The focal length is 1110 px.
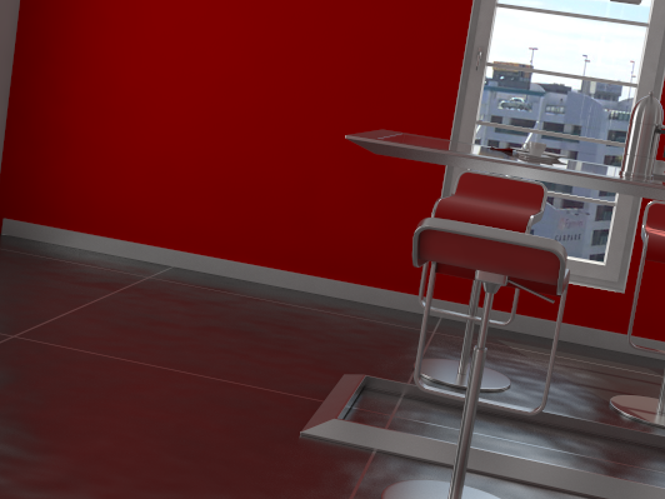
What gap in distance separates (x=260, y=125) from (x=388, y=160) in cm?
72

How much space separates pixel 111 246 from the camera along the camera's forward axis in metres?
6.19

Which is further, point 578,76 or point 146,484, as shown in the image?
point 578,76

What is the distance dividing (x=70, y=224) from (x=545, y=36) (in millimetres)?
2807

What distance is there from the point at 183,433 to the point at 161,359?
819mm

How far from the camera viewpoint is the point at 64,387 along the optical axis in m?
3.79

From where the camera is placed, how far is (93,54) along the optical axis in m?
6.09

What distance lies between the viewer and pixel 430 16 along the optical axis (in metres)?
5.72

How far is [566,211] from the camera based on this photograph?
19.1ft

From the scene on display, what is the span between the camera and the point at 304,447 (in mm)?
3579

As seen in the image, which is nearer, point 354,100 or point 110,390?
point 110,390

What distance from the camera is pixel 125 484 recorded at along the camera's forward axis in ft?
10.0

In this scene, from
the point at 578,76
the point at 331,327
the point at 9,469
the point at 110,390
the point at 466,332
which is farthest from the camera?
the point at 578,76

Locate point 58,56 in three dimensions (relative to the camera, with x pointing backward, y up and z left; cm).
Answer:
(-613, 108, 153)

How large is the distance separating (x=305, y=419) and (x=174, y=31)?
2.87m

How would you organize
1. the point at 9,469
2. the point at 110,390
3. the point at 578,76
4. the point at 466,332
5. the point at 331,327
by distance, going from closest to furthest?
the point at 9,469 < the point at 110,390 < the point at 466,332 < the point at 331,327 < the point at 578,76

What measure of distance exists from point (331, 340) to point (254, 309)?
55cm

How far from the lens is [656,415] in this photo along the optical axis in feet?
15.0

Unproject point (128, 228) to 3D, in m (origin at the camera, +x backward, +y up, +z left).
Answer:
(-6.18, 0.12, 1.14)

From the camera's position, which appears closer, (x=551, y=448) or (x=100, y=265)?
(x=551, y=448)

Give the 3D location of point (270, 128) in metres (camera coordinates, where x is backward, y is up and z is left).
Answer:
(-5.95, 0.65, 0.33)

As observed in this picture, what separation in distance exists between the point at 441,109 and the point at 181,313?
1756 mm

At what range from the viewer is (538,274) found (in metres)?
2.92
